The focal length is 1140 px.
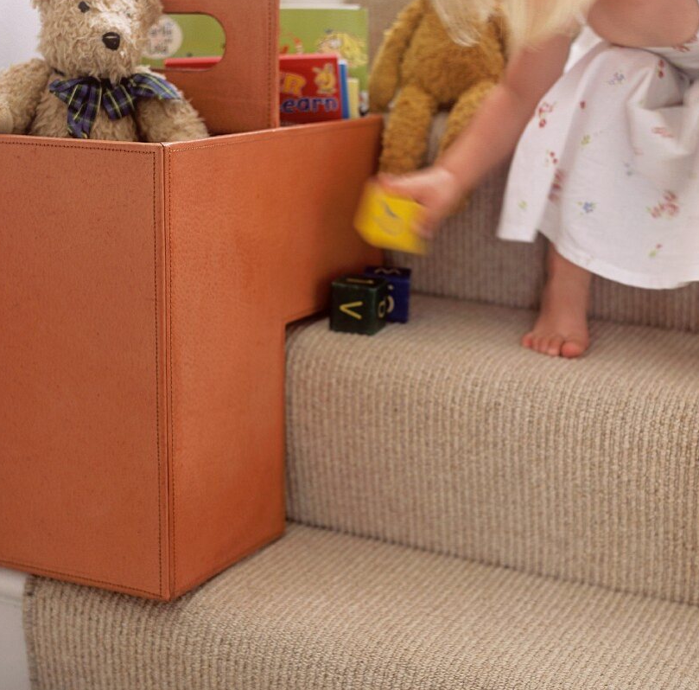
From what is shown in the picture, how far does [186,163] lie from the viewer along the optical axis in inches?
39.8

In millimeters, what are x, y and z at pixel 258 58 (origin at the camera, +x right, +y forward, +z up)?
(-92, 1147, 290)

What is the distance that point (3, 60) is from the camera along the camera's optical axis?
1.18 meters

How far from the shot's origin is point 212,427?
1.09 metres

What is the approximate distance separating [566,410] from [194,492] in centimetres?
36

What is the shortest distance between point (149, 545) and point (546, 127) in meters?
0.61

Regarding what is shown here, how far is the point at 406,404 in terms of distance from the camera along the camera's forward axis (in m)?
1.15

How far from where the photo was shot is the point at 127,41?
3.59 feet

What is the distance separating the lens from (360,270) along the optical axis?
1363 millimetres

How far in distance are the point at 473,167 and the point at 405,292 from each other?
16cm

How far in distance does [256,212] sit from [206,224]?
90 mm

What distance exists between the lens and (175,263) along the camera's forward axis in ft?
3.32

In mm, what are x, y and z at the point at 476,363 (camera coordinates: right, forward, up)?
(129, 1153, -19)

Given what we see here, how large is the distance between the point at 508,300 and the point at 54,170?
585mm

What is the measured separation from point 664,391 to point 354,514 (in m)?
0.35

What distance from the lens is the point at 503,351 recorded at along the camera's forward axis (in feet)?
3.92

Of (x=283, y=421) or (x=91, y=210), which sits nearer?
(x=91, y=210)

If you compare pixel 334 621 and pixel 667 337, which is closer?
pixel 334 621

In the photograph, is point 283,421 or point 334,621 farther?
point 283,421

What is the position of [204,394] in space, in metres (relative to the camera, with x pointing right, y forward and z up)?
(-0.14, 1.07, -0.05)

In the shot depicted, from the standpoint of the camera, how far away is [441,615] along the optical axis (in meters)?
1.04
